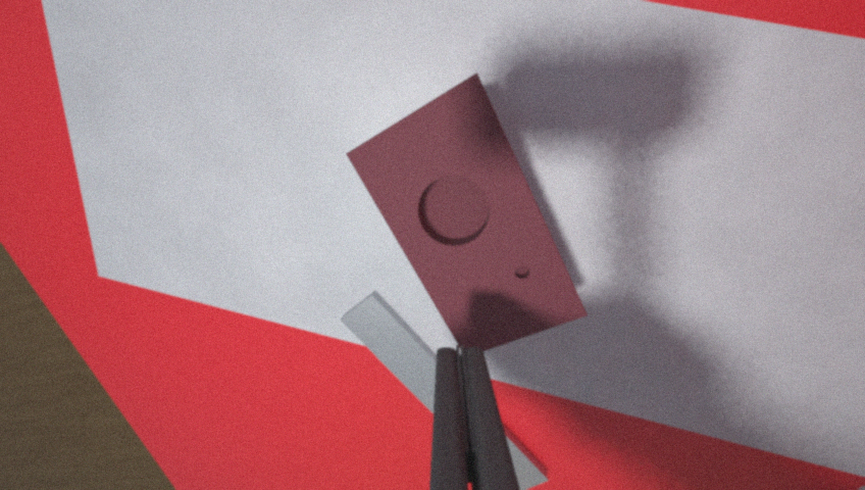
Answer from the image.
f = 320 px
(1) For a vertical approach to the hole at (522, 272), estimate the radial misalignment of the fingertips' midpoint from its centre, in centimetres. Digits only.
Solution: 2.9
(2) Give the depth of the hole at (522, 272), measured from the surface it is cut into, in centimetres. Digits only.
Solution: 0.5
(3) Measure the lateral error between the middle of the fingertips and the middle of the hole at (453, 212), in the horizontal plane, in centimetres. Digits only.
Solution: 4.2
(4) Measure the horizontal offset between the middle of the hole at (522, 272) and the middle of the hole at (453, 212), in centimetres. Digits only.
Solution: 4.1
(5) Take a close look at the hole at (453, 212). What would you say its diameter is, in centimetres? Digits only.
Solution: 3.1
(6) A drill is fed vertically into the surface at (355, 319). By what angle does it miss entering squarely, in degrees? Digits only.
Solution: 0
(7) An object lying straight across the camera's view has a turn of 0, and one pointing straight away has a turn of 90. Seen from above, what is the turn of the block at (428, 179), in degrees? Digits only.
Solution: 61
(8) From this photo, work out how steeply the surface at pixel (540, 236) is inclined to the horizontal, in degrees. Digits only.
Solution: 0
